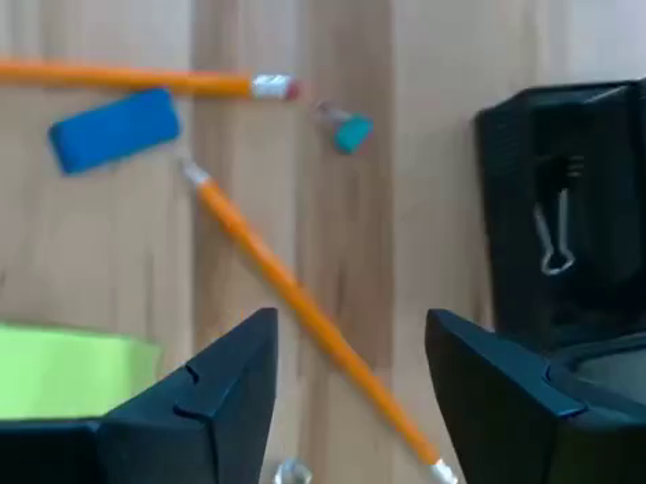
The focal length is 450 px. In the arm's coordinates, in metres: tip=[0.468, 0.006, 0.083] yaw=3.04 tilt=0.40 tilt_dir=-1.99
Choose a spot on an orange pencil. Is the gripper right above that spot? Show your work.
Orange pencil: at (307, 325)
Going straight down, the gripper lands at: (314, 296)
Offset right in the picture ≈ -0.003 m
Offset up in the picture ≈ -0.012 m
Picture right, in the arm's axes = (cos(yaw), sin(yaw)) = (cos(3.04), sin(3.04)) = (-0.995, 0.101)
Picture up, in the arm's axes = (-sin(yaw), cos(yaw)) = (-0.101, -0.995)
Move = offset right × picture right + offset up × picture up = -0.003 × (-0.995, 0.101) + (-0.012) × (-0.101, -0.995) = (0.004, 0.012) m
New position = tip + move = (0.468, 0.006) + (0.004, 0.012) = (0.472, 0.018) m
Length of the move = √(0.004² + 0.012²) = 0.013 m
Lined up (within 0.02 m)? 0.013 < 0.02, so yes
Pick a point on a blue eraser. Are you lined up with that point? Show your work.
Blue eraser: at (114, 130)
Going straight down, the gripper lands at: (314, 296)
Offset right in the picture ≈ -0.080 m
Offset up in the picture ≈ 0.065 m
Picture right, in the arm's axes = (cos(yaw), sin(yaw)) = (cos(3.04), sin(3.04)) = (-0.995, 0.101)
Picture up, in the arm's axes = (-sin(yaw), cos(yaw)) = (-0.101, -0.995)
Move = offset right × picture right + offset up × picture up = -0.080 × (-0.995, 0.101) + 0.065 × (-0.101, -0.995) = (0.073, -0.073) m
New position = tip + move = (0.468, 0.006) + (0.073, -0.073) = (0.541, -0.067) m
Length of the move = √(0.073² + (-0.073)²) = 0.103 m
Lined up (within 0.02 m)? 0.103 ≥ 0.02, so no
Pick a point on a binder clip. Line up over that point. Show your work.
Binder clip: at (552, 220)
Going straight down, the gripper lands at: (314, 296)
Offset right in the picture ≈ 0.106 m
Offset up in the picture ≈ 0.033 m
Picture right, in the arm's axes = (cos(yaw), sin(yaw)) = (cos(3.04), sin(3.04)) = (-0.995, 0.101)
Picture up, in the arm's axes = (-sin(yaw), cos(yaw)) = (-0.101, -0.995)
Move = offset right × picture right + offset up × picture up = 0.106 × (-0.995, 0.101) + 0.033 × (-0.101, -0.995) = (-0.109, -0.022) m
New position = tip + move = (0.468, 0.006) + (-0.109, -0.022) = (0.359, -0.016) m
Length of the move = √((-0.109)² + (-0.022)²) = 0.111 m
Already lined up (within 0.02 m)? 0.111 ≥ 0.02, so no
